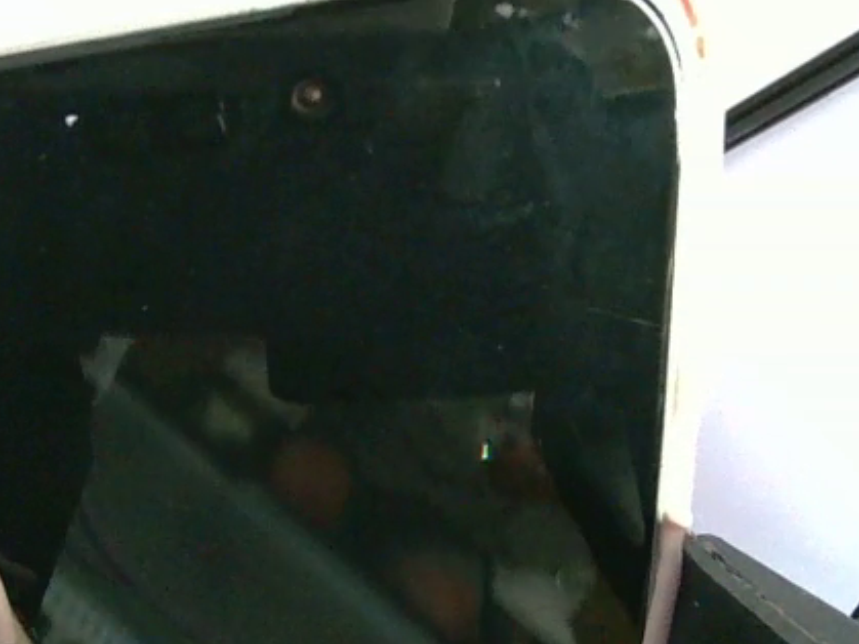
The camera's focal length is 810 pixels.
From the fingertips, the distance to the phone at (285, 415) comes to 26 mm.
